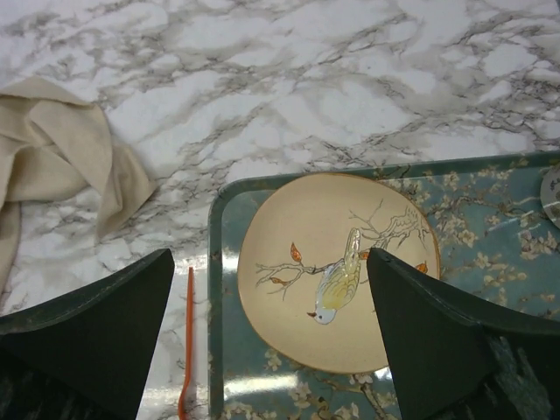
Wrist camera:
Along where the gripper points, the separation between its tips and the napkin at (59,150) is 27.6 cm.
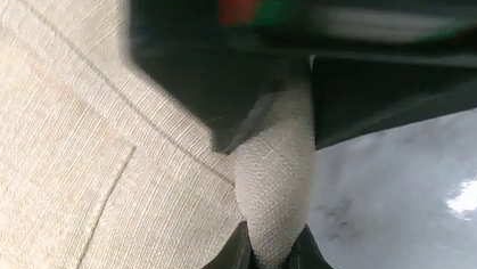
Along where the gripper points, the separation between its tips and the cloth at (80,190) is 2.0 cm.
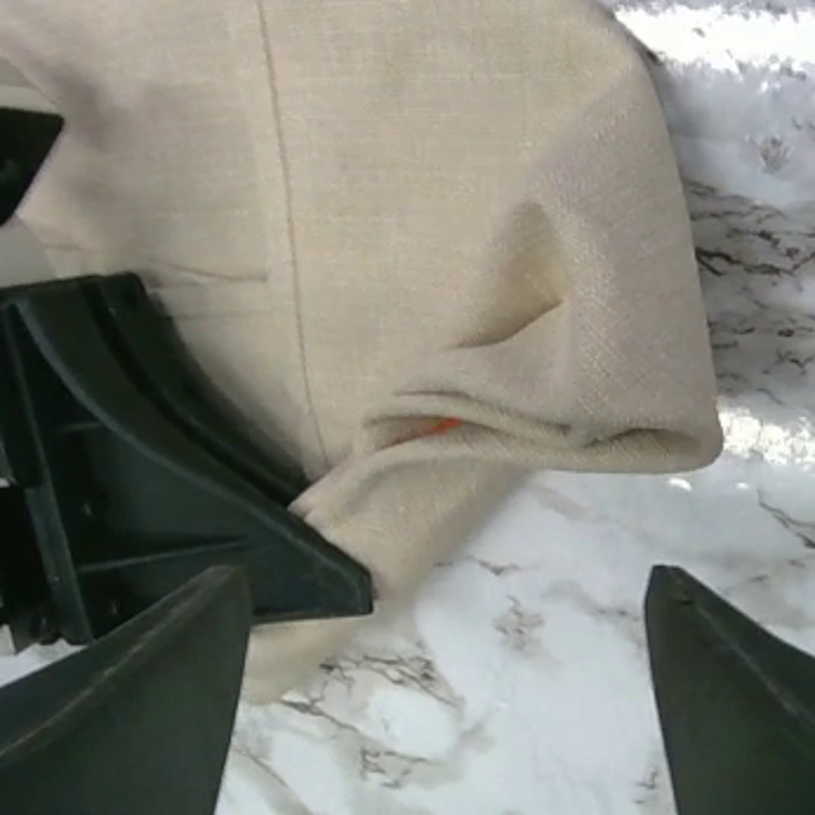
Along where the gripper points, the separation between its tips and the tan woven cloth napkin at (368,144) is 14.0 cm.
